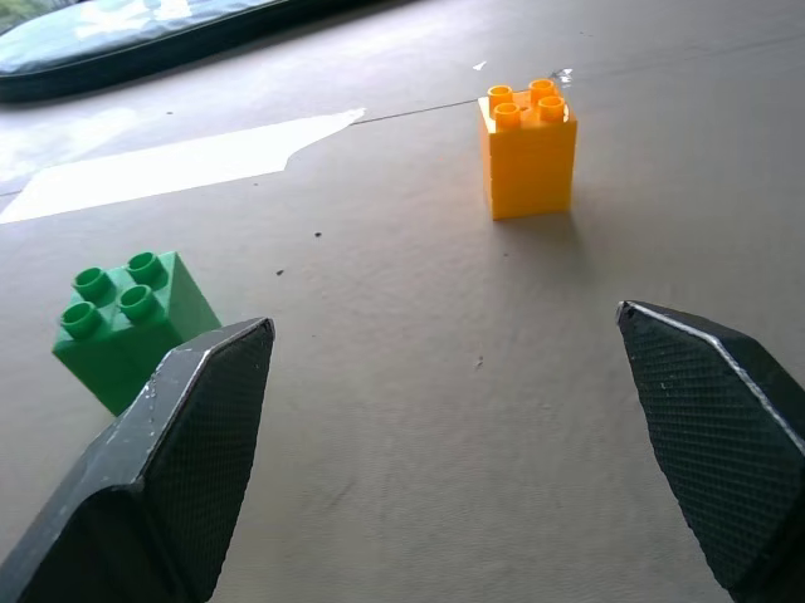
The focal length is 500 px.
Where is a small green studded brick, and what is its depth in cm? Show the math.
Pixel: (130, 313)
Opposite edges: (71, 369), (185, 268)
Size in the image = √((185 − 71)² + (369 − 268)²) = 152 px
Actual size ≈ 4.8 cm
Depth = focal length × actual size ÷ size in the image = 500 × 4.8 ÷ 152 = 15.8 cm
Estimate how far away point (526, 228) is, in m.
0.208
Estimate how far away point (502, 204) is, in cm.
21.1
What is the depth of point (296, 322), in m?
0.192
